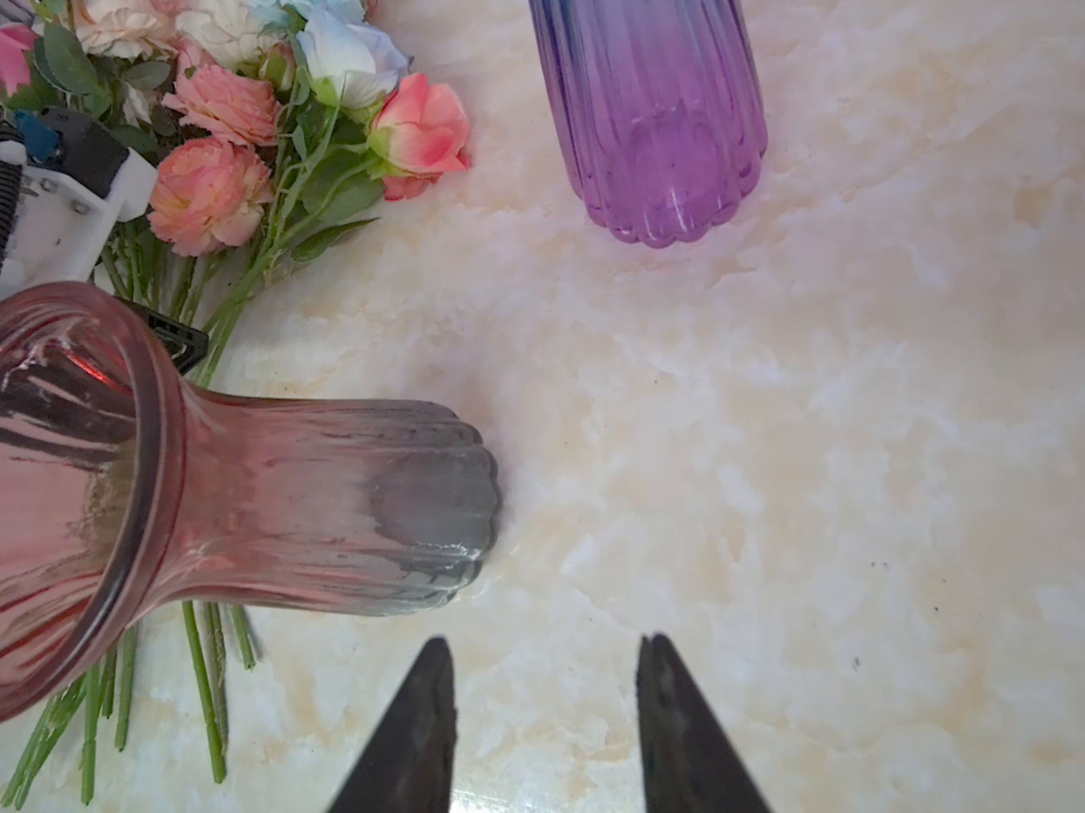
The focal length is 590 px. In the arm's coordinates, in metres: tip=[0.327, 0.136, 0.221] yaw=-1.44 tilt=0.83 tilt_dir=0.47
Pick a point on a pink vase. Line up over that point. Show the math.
Pink vase: at (90, 491)
Going straight down, the gripper lands at: (683, 577)
Gap right in the image ≈ -0.162 m
Gap up in the image ≈ 0.032 m
Image right, in the arm's axes = (cos(yaw), sin(yaw)) = (cos(-1.44), sin(-1.44)) = (0.130, -0.991)
Image up, in the arm's axes = (-sin(yaw), cos(yaw)) = (0.991, 0.130)
Move = gap right * image right + gap up * image up = -0.162 * (0.130, -0.991) + 0.032 * (0.991, 0.130) = (0.011, 0.165) m
Target = tip + move = (0.327, 0.136) + (0.011, 0.165) = (0.338, 0.301) m
Distance to move = sqrt(0.011^2 + 0.165^2) = 0.165 m
Lined up before the move (within 0.02 m)? 0.165 >= 0.02, so no
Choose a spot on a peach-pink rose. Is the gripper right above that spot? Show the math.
Peach-pink rose: at (212, 190)
Going straight down, the gripper lands at: (683, 577)
Gap right in the image ≈ -0.261 m
Gap up in the image ≈ 0.210 m
Image right, in the arm's axes = (cos(yaw), sin(yaw)) = (cos(-1.44), sin(-1.44)) = (0.130, -0.991)
Image up, in the arm's axes = (-sin(yaw), cos(yaw)) = (0.991, 0.130)
Move = gap right * image right + gap up * image up = -0.261 * (0.130, -0.991) + 0.210 * (0.991, 0.130) = (0.174, 0.286) m
Target = tip + move = (0.327, 0.136) + (0.174, 0.286) = (0.501, 0.422) m
Distance to move = sqrt(0.174^2 + 0.286^2) = 0.335 m
Lined up (within 0.02 m)? 0.335 >= 0.02, so no
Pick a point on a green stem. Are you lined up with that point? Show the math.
Green stem: at (218, 760)
Going straight down, the gripper lands at: (683, 577)
Gap right in the image ≈ -0.270 m
Gap up in the image ≈ -0.096 m
Image right, in the arm's axes = (cos(yaw), sin(yaw)) = (cos(-1.44), sin(-1.44)) = (0.130, -0.991)
Image up, in the arm's axes = (-sin(yaw), cos(yaw)) = (0.991, 0.130)
Move = gap right * image right + gap up * image up = -0.270 * (0.130, -0.991) + (-0.096) * (0.991, 0.130) = (-0.130, 0.255) m
Target = tip + move = (0.327, 0.136) + (-0.130, 0.255) = (0.197, 0.391) m
Distance to move = sqrt((-0.130)^2 + 0.255^2) = 0.286 m
Lined up (within 0.02 m)? 0.286 >= 0.02, so no
